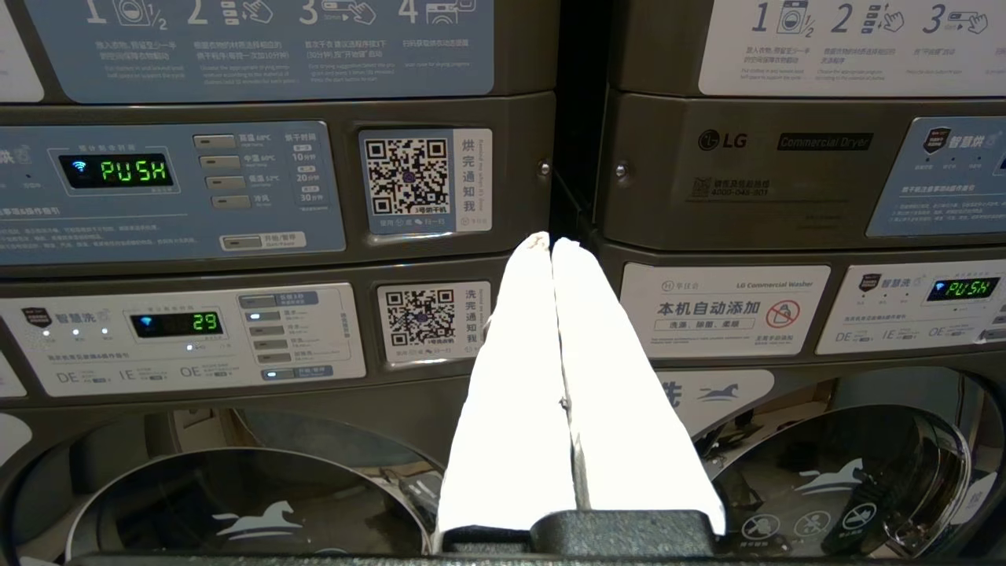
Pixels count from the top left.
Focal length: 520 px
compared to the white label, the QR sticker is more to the left in this shot.
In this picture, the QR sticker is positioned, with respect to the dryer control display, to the right.
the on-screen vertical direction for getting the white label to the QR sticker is up
